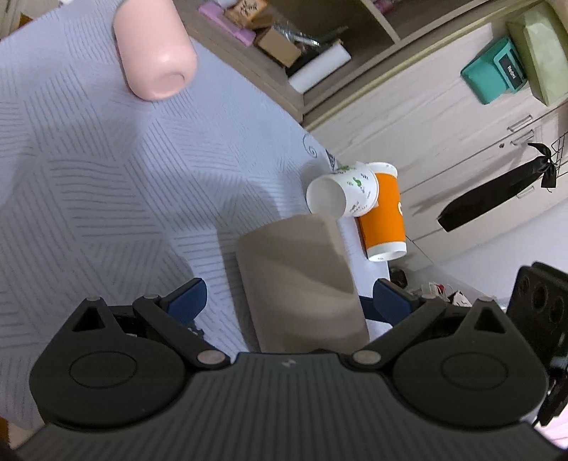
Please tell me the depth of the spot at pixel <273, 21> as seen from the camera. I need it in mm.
Around 633 millimetres.
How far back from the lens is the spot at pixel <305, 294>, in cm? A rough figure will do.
Somewhere near 14 centimetres.
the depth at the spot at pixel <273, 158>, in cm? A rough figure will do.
Its depth is about 29 centimetres.
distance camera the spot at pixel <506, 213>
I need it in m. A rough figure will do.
I'd say 0.94 metres.
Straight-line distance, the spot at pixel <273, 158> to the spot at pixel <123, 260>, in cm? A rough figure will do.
20 centimetres
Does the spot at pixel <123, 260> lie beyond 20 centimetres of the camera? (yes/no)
no
